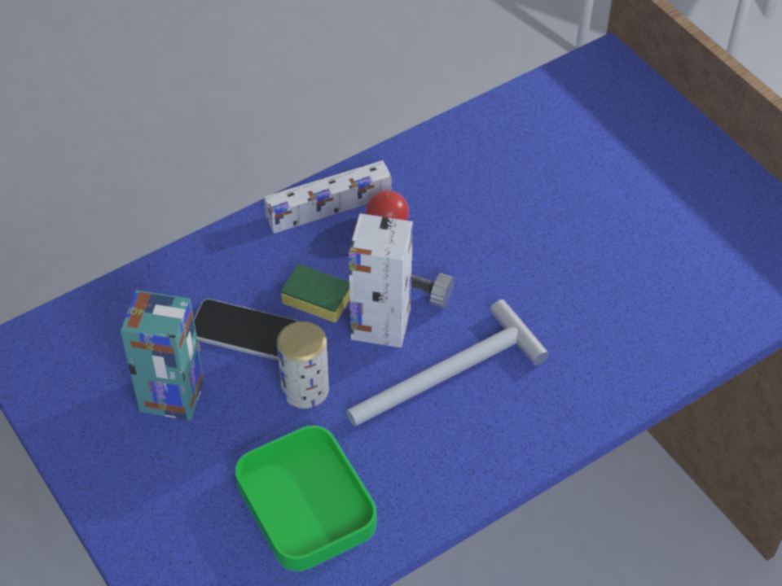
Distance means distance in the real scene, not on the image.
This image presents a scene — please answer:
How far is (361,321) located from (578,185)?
0.457 metres

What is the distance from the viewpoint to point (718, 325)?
212.2 centimetres

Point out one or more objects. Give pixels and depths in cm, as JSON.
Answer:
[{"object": "box", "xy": [326, 196], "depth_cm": 221.0}, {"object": "tray", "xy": [305, 497], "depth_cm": 193.8}]

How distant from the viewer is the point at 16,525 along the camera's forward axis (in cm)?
291.8

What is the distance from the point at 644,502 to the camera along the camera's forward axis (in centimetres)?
295.7

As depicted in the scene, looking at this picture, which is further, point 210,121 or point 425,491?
point 210,121

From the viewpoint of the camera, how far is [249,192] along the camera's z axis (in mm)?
3473

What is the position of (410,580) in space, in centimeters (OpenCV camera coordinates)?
(3.9, 56.3, 284.6)

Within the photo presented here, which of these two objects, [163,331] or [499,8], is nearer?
[163,331]

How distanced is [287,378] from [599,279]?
20.07 inches

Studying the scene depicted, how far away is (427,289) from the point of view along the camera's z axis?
6.978 feet

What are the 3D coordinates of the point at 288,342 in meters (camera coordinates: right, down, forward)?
(-0.137, 0.066, 1.949)

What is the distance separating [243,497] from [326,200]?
1.676ft

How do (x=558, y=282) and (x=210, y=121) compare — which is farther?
(x=210, y=121)

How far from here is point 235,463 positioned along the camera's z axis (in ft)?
6.475

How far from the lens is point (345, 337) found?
2.105 meters

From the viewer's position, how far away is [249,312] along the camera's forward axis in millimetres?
2122

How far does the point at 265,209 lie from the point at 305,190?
0.225 feet
